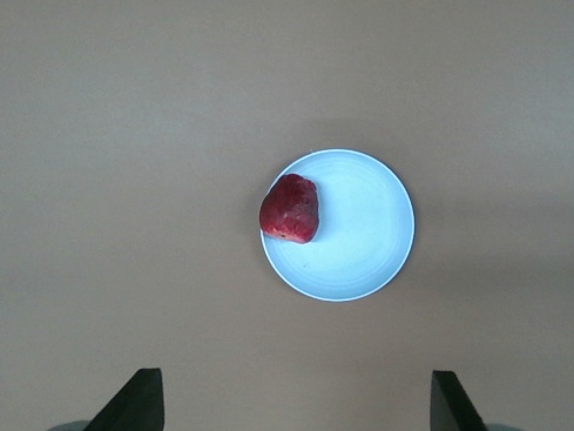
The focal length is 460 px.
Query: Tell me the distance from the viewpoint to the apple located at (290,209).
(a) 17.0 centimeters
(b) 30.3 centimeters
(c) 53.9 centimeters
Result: c
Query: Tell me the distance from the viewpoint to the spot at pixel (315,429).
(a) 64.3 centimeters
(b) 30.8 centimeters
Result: a
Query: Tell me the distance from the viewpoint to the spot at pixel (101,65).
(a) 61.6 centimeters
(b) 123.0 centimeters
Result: a
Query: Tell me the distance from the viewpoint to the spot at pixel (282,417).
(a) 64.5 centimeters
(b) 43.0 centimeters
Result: a
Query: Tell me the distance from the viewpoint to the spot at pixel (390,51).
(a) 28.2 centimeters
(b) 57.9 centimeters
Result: b
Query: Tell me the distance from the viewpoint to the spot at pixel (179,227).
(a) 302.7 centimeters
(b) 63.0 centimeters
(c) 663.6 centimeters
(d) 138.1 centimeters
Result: b
